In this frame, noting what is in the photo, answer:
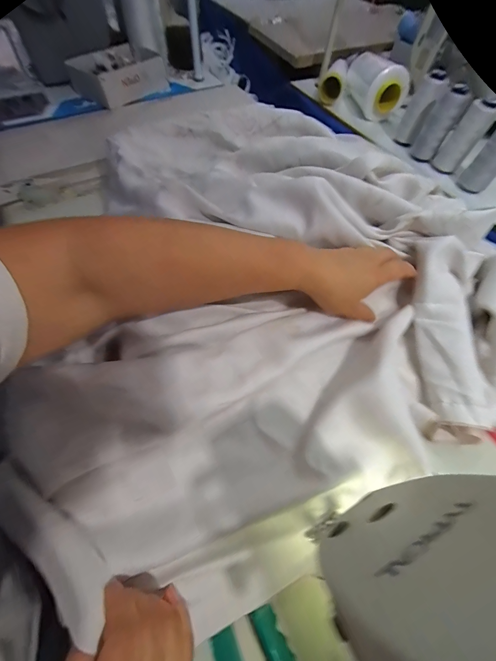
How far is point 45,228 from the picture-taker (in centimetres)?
17.8

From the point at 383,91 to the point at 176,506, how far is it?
83.0cm

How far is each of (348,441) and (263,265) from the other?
18.6 centimetres

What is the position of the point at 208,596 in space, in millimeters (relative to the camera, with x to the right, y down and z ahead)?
(-31, 211, 204)

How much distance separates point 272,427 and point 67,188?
49.1 centimetres

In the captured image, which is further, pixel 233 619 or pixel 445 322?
pixel 445 322

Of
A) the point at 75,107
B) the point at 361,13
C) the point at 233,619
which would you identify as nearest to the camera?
the point at 233,619

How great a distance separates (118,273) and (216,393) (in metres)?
0.139

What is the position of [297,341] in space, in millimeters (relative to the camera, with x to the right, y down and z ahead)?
(55, 12, 287)

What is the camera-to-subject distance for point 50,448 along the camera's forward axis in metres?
0.246

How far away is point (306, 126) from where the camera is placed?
0.485m

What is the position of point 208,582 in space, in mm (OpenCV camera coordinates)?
(-32, 204, 209)

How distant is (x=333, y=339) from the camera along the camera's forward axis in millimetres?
295

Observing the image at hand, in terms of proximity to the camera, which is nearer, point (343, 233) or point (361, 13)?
point (343, 233)

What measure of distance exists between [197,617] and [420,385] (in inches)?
11.58

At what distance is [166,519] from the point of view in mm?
222

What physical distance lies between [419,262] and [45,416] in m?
0.439

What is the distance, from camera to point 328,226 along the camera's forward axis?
1.045 ft

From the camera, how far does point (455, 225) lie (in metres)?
0.312

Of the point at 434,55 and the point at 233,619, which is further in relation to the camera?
the point at 434,55

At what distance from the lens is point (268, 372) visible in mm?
271

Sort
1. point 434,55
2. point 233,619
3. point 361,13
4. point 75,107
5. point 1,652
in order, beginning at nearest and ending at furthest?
point 233,619 < point 1,652 < point 75,107 < point 434,55 < point 361,13

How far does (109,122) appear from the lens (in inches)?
21.06
